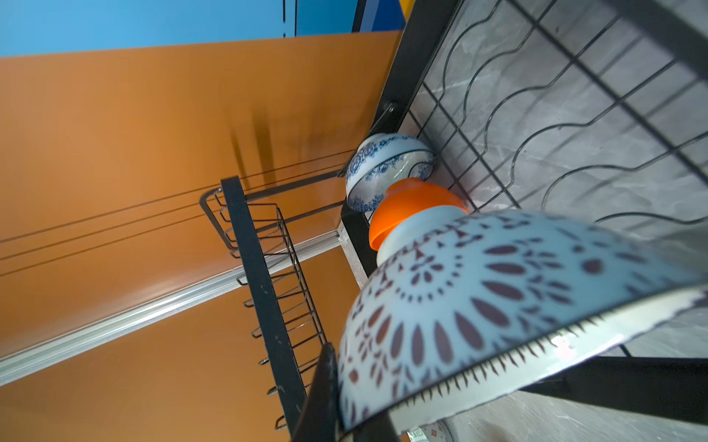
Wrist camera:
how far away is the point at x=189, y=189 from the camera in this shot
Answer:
The distance between the lens and the point at x=189, y=189 is 36.5 cm.
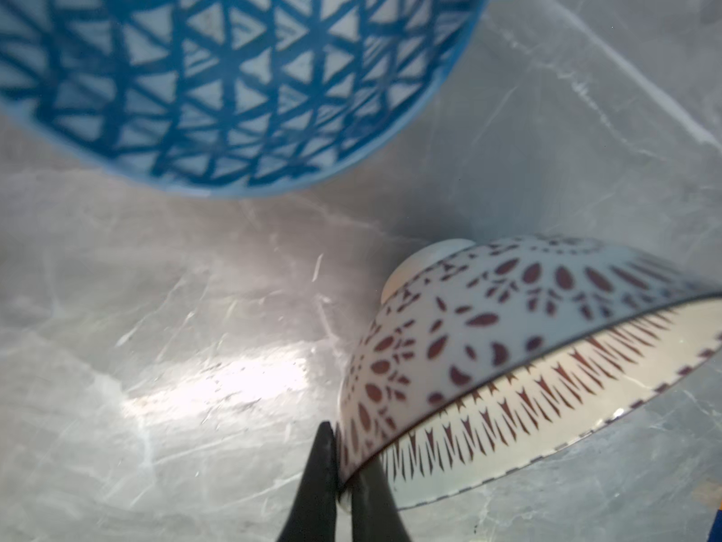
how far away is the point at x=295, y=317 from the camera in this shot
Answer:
The distance between the lens and the point at x=295, y=317 is 13.7 cm.
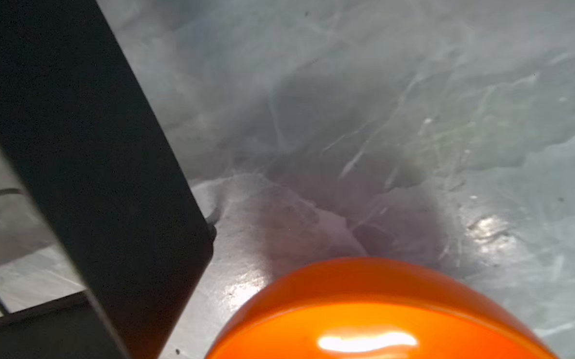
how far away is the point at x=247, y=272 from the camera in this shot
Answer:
The distance between the lens and the point at x=247, y=272 is 14.8 cm.
